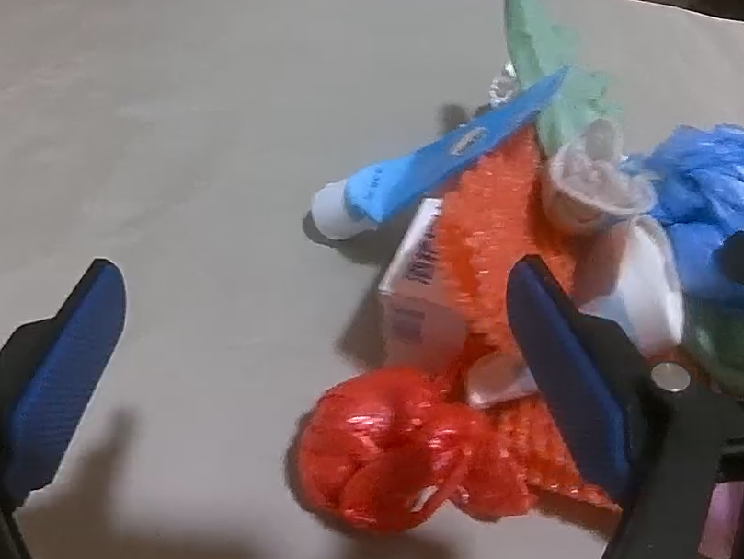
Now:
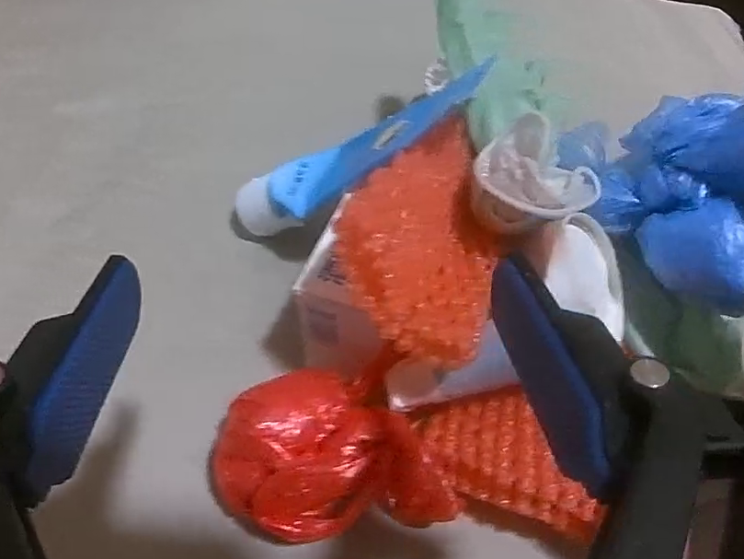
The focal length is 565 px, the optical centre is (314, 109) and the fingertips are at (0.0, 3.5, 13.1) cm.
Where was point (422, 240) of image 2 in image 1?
[507, 239]
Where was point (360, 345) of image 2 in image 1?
[445, 342]
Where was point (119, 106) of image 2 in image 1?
[185, 110]
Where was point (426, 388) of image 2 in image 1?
[504, 383]
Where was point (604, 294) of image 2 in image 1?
[666, 293]
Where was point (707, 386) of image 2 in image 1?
out of view
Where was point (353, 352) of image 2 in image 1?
[438, 349]
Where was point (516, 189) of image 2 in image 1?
[591, 190]
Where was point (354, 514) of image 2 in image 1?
[434, 507]
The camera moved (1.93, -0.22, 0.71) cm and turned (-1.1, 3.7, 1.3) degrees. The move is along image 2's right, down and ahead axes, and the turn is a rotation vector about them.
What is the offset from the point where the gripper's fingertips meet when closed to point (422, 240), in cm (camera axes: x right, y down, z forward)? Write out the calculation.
Same point in image 1: (507, 239)
Lens distortion: too large to triangulate
Depth ≈ 16.2 cm
Right of the camera ≈ 3.2 cm
Down from the camera ≈ 3.9 cm
From the fingertips = (right, down, depth) - fingertips = (3.2, 3.9, 16.2) - (0.0, 3.5, 13.1) = (3.2, 0.4, 3.1) cm
Would the fingertips close on that exact spot? no
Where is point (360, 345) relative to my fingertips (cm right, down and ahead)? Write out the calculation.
Same point in image 1: (445, 342)
Lens distortion: too large to triangulate
Depth ≈ 18.0 cm
Right of the camera ≈ 1.6 cm
Down from the camera ≈ 8.0 cm
From the fingertips = (right, down, depth) - fingertips = (1.6, 8.0, 18.0) - (0.0, 3.5, 13.1) = (1.6, 4.5, 4.9) cm
Would the fingertips close on that exact spot? no
